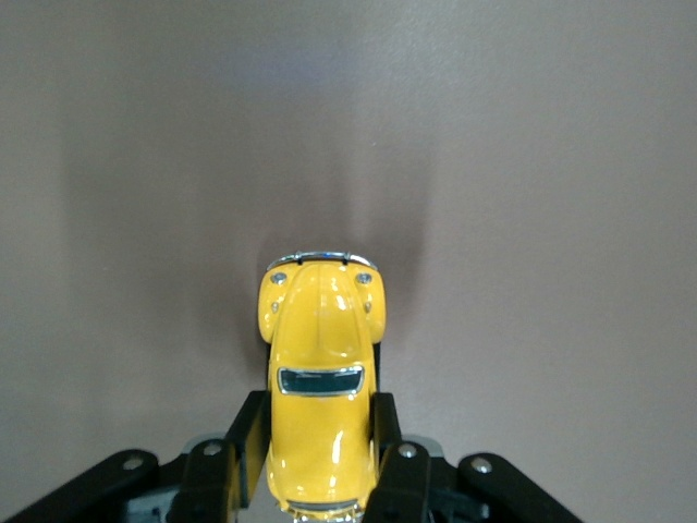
camera to the yellow beetle car located at x=318, y=387 distance pls
Report lengths in metres. Just the number. 0.142
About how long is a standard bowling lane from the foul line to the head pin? It is 60 feet, or about 18.3 metres, from the foul line to the head pin.
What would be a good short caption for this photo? Robot gripper holding a small toy
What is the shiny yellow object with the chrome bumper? A toy car
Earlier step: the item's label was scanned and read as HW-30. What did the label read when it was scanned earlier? The label read HW-30.
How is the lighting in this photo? The lighting is dim and soft, with faint blurry shadows on the grey surface.
how far is the spot at pixel x=379, y=279 from the yellow beetle car located at x=318, y=387 in real life
Report lengths in metres. Just the number. 0.044
